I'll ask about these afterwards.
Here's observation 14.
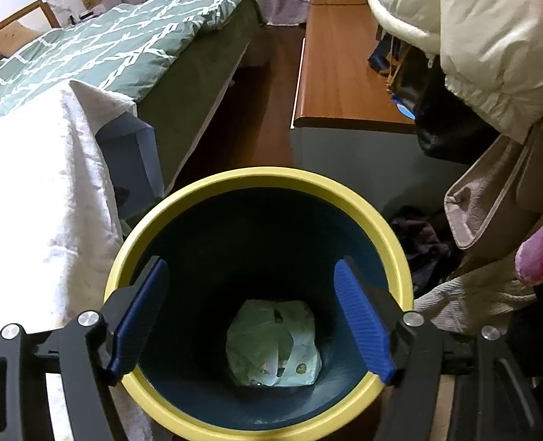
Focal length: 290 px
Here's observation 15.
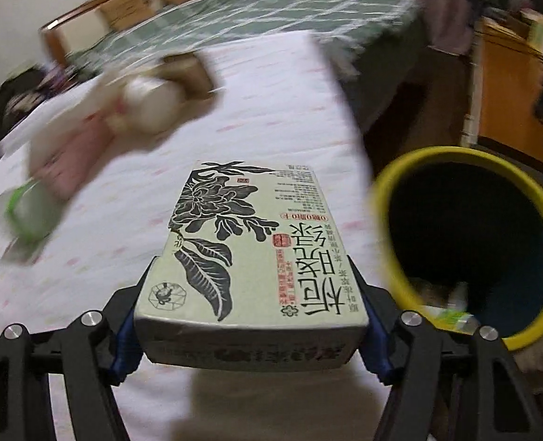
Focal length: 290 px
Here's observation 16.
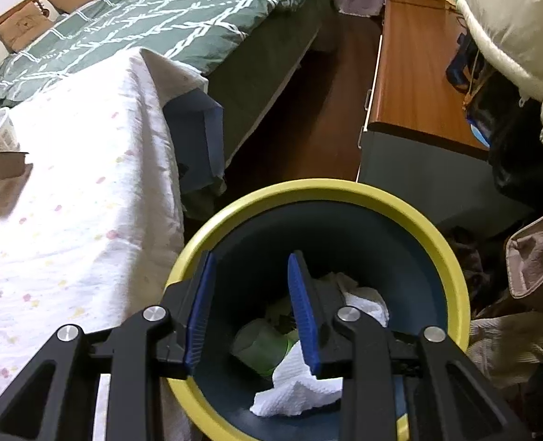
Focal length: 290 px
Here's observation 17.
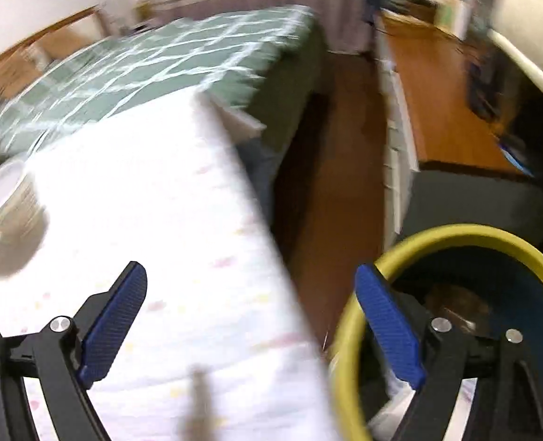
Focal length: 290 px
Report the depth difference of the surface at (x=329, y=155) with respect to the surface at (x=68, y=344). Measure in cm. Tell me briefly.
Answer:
Looks like 141.4 centimetres.
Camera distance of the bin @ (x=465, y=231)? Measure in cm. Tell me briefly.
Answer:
Roughly 21.7 centimetres.
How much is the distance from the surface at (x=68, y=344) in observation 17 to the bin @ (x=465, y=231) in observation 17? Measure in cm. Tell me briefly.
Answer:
Around 27.9 centimetres.
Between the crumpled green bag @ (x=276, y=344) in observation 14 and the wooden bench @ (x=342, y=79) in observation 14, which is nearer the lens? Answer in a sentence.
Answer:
The crumpled green bag sits closer.
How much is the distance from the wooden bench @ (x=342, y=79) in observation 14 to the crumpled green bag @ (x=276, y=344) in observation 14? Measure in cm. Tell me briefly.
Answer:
Close to 55.0 centimetres.
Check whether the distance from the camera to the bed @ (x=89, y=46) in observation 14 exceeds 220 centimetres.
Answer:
nope
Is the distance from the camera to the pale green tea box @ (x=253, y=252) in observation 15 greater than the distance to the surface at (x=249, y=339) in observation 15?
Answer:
yep
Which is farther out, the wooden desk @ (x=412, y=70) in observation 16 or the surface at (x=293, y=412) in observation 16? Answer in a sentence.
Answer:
I'd go with the wooden desk @ (x=412, y=70) in observation 16.
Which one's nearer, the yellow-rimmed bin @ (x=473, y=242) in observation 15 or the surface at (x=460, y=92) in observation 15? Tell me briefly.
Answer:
Going with the yellow-rimmed bin @ (x=473, y=242) in observation 15.
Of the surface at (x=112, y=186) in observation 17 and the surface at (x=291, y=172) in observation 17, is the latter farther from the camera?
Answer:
yep
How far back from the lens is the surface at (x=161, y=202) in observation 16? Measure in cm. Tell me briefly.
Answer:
Somewhere near 27.0 centimetres.
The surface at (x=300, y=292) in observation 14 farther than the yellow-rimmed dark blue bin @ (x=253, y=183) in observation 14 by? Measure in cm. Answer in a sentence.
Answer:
The surface at (x=300, y=292) in observation 14 is farther by 13.0 centimetres.
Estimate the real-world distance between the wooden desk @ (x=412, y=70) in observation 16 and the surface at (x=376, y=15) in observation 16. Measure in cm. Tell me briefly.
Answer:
Around 218.0 centimetres.
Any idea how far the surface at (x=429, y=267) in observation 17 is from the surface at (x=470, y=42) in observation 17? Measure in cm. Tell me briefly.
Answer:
136.2 centimetres
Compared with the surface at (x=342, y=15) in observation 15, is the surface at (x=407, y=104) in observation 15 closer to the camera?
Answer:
nope
